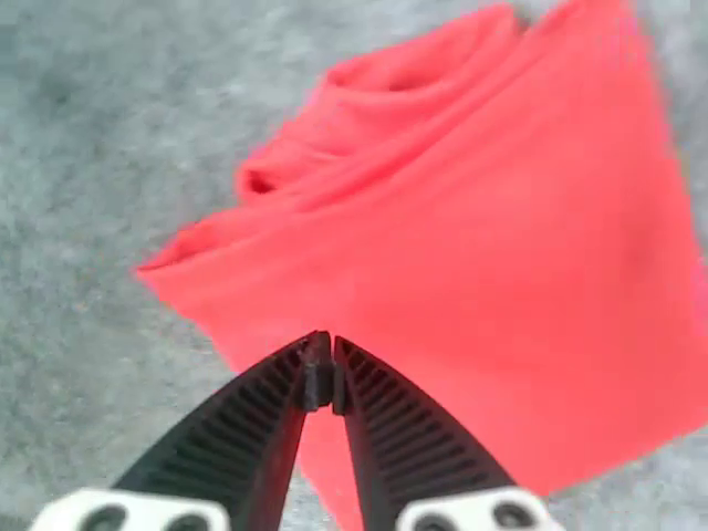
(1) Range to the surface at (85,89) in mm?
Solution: 149
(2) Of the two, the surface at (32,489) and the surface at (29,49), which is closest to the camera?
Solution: surface at (29,49)
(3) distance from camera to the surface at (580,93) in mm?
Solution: 144
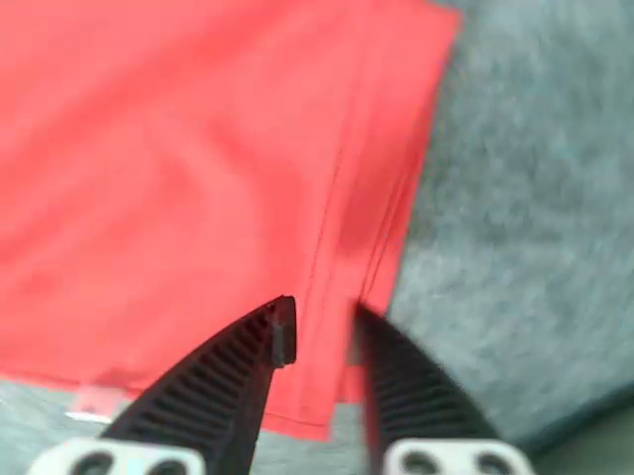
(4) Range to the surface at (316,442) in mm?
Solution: 196
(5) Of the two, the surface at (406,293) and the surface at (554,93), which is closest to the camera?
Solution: surface at (554,93)
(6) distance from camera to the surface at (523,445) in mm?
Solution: 191
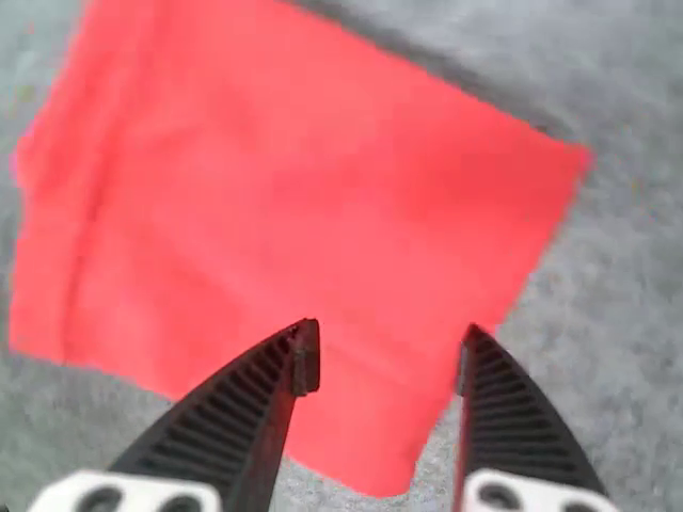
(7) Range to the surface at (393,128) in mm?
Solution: 171
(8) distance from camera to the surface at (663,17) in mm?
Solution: 158
